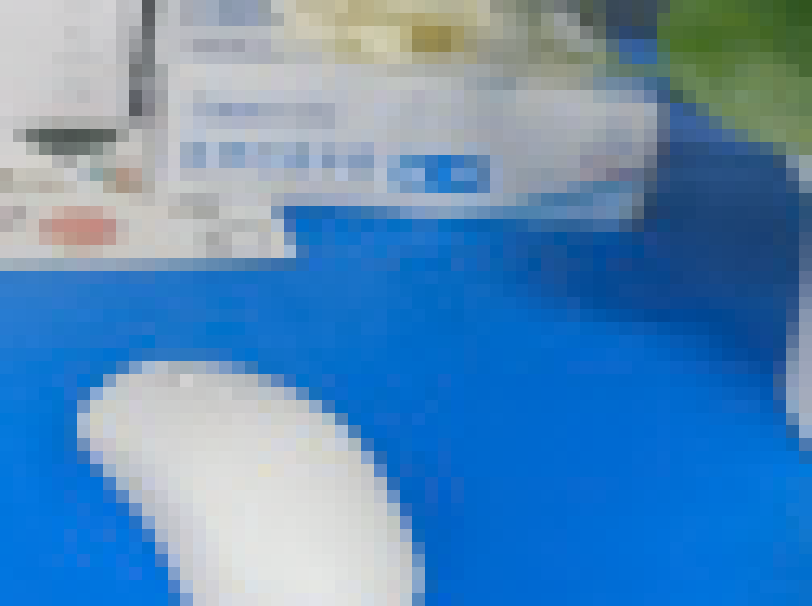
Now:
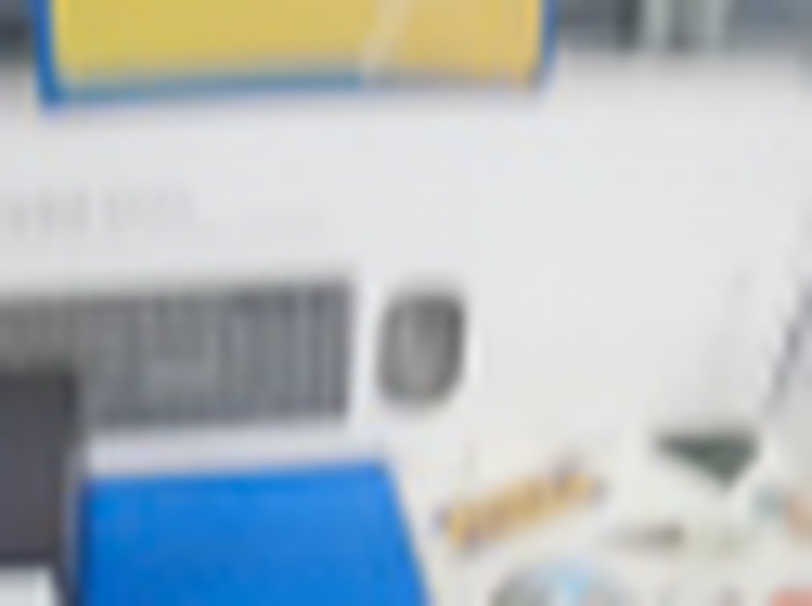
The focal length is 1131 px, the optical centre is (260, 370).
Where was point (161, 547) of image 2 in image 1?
out of view
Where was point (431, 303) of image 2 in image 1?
out of view
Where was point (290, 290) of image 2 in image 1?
out of view
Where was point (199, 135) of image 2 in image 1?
out of view
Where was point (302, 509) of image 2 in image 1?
out of view
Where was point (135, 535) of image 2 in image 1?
out of view
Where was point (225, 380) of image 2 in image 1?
out of view
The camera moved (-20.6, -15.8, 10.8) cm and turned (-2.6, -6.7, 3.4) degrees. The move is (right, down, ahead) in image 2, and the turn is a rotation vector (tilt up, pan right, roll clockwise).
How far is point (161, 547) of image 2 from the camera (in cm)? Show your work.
Same point in image 1: out of view, so can't triangulate
Estimated depth: about 37.8 cm
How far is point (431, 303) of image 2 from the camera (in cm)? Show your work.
Same point in image 1: out of view, so can't triangulate
Estimated depth: about 36.8 cm
